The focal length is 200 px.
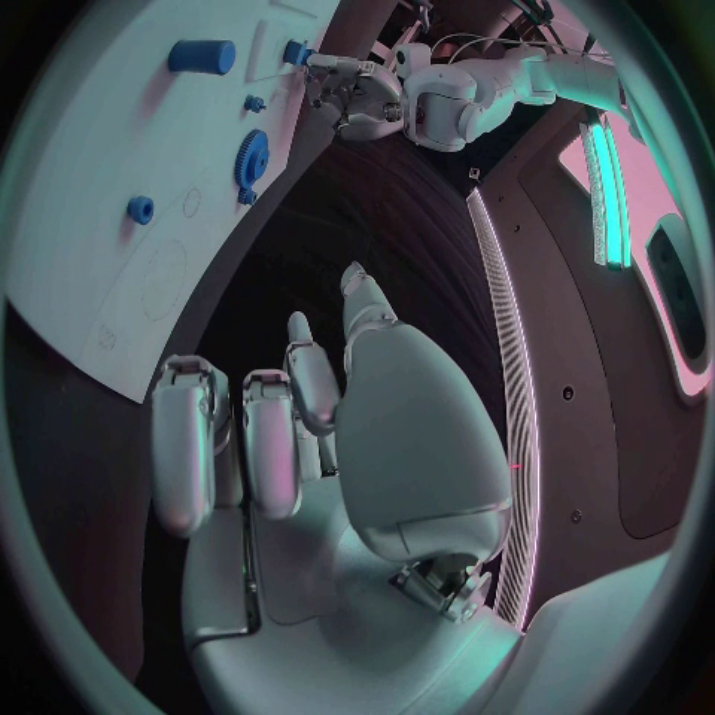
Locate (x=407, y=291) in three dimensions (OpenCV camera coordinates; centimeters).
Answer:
(25.9, -25.1, 91.8)

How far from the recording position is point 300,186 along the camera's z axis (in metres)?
0.776

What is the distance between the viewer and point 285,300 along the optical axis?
589mm

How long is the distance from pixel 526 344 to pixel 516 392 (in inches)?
12.39

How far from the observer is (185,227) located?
13.3 cm

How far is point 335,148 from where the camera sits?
105.9 centimetres

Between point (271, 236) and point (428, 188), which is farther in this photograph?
point (428, 188)

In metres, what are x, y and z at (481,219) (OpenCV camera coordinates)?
(1.693, -1.444, 2.090)

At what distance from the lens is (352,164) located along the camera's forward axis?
1077 mm

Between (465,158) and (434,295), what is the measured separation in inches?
108.30

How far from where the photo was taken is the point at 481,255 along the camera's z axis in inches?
74.02

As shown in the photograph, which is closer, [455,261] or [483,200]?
[455,261]

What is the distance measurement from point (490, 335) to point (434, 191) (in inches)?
53.65

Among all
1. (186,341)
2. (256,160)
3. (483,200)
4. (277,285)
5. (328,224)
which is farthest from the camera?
(483,200)

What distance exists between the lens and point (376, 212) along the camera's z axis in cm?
101.3

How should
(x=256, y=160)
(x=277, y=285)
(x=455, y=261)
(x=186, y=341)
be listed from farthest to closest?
(x=455, y=261) > (x=277, y=285) > (x=186, y=341) > (x=256, y=160)

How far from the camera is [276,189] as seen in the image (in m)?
0.344

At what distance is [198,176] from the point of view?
0.390ft

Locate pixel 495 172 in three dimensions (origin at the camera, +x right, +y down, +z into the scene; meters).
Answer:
(2.168, -2.258, 2.106)

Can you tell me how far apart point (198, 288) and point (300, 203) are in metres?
0.699

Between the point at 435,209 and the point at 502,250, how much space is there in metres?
0.830

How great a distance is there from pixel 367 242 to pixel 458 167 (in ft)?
9.317
